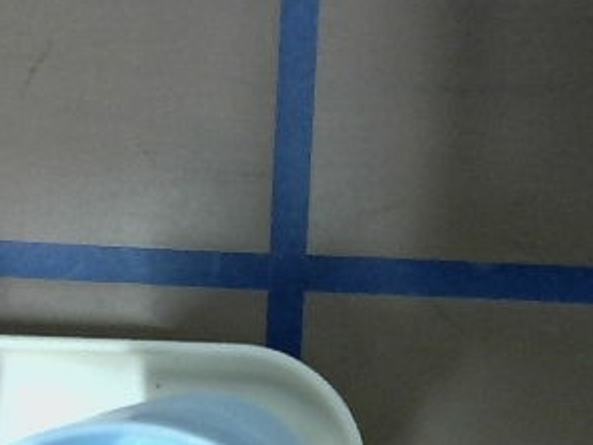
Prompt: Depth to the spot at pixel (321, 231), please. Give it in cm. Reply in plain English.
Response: The distance between the lens and the spot at pixel (321, 231) is 25.0 cm.

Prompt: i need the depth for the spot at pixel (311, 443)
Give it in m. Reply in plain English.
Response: Relative to the camera, the spot at pixel (311, 443) sits at a depth of 0.248 m.

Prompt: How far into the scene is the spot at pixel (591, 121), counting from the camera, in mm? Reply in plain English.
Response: The spot at pixel (591, 121) lies at roughly 246 mm from the camera.

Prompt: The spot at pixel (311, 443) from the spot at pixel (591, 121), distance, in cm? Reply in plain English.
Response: A string stretched from the spot at pixel (311, 443) to the spot at pixel (591, 121) would measure 11.3 cm.

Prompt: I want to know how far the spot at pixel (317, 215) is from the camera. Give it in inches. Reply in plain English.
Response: In this image, the depth of the spot at pixel (317, 215) is roughly 9.8 in.

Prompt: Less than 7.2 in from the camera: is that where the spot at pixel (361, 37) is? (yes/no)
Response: no

